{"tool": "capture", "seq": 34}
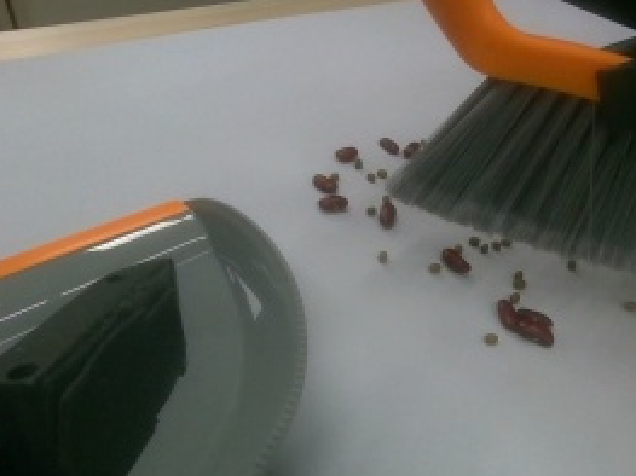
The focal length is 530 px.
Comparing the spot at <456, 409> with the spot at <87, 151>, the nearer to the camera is the spot at <456, 409>.
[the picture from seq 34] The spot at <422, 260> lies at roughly 0.241 metres from the camera.
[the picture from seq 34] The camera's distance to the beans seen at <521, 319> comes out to 0.214 metres.
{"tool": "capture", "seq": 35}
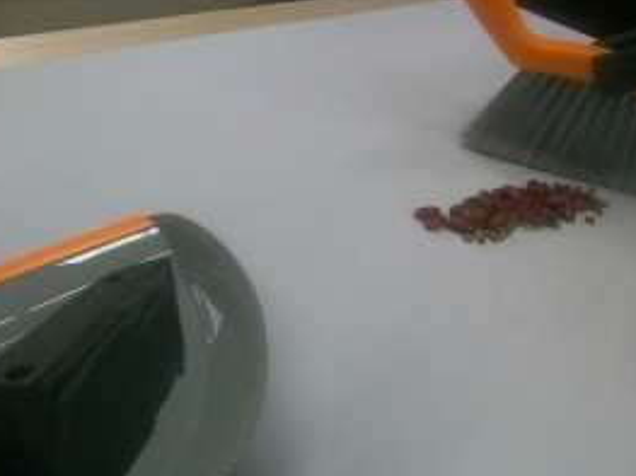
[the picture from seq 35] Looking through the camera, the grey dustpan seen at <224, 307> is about 0.198 metres away.
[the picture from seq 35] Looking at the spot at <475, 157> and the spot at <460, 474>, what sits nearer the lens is the spot at <460, 474>.
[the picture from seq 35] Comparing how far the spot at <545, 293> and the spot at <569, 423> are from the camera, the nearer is the spot at <569, 423>.
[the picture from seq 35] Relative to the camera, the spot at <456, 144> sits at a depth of 0.348 metres.
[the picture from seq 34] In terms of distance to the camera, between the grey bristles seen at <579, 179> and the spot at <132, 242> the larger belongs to the spot at <132, 242>.
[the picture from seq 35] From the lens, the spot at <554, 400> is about 0.199 metres away.
